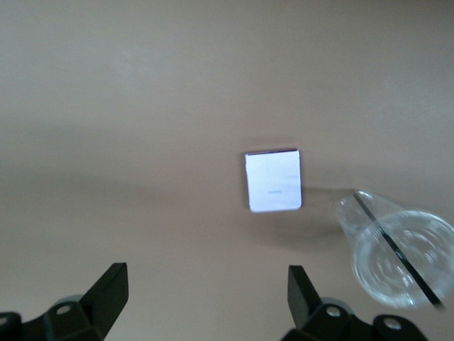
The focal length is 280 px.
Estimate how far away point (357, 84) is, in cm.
36.3
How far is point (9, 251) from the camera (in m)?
0.472
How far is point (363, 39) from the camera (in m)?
0.351
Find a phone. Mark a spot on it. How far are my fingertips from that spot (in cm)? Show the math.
Where the fingertips would meet: at (210, 271), depth ≈ 16.4 cm
Phone: at (273, 180), depth ≈ 39.3 cm
Forward = object depth - fingertip depth = 39.3 - 16.4 = 22.9 cm
Right of the fingertips ≈ 7.5 cm
Down from the fingertips ≈ -4.7 cm
Total distance = √(forward² + right² + down²) = √(22.9² + 7.5² + (-4.7)²) = 24.6 cm
